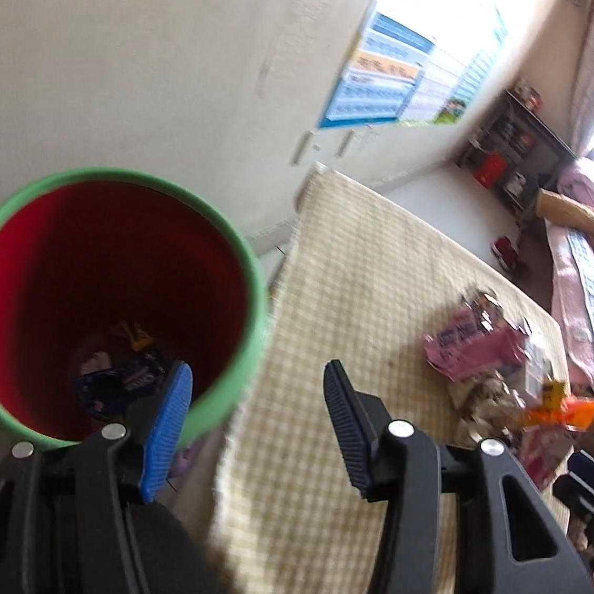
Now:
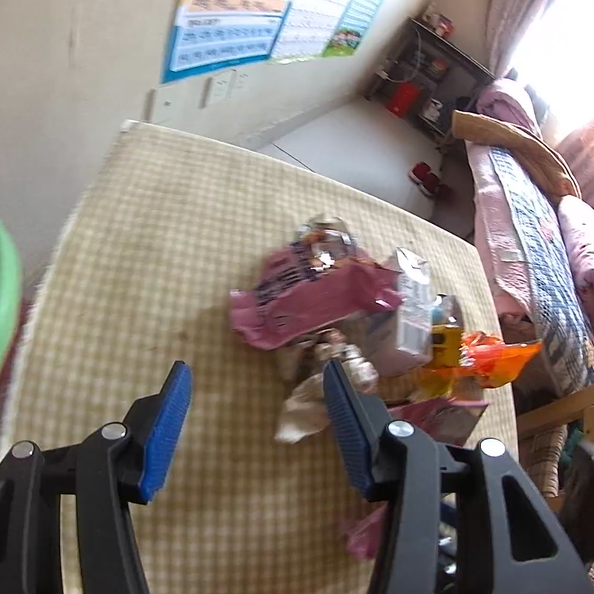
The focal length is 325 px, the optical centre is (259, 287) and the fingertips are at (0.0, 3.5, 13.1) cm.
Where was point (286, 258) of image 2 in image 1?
[468, 314]
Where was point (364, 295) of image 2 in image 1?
[510, 350]
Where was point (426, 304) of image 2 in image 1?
[539, 363]
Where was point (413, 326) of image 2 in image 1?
[533, 378]
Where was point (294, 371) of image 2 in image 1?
[463, 400]
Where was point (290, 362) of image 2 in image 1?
[461, 393]
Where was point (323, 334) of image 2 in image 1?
[489, 375]
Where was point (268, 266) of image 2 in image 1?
[454, 319]
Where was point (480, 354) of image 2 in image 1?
[569, 405]
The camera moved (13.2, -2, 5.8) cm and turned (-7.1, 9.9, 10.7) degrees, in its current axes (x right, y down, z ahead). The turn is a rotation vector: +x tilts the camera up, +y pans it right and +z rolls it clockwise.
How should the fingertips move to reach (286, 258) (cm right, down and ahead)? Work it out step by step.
In image 1: (468, 314)
Lens distortion: too large to triangulate
Depth ≈ 24.3 cm
Right of the camera = (x - centre x) × depth / focal length = (286 - 259) × 24.3 / 325 = 2.0 cm
Down from the camera = (y - centre y) × depth / focal length = (258 - 287) × 24.3 / 325 = -2.2 cm
From the fingertips = (right, down, depth) - fingertips = (2.0, -2.2, 24.3) - (0.0, 3.5, 13.1) = (2.0, -5.7, 11.2) cm
Between the fingers? no
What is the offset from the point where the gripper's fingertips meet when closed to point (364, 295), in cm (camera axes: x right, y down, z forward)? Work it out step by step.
In image 1: (510, 350)
Lens distortion: too large to triangulate
Depth ≈ 24.8 cm
Right of the camera ≈ 8.4 cm
Down from the camera ≈ 0.6 cm
From the fingertips = (right, down, depth) - fingertips = (8.4, 0.6, 24.8) - (0.0, 3.5, 13.1) = (8.4, -2.9, 11.7) cm
Between the fingers? no
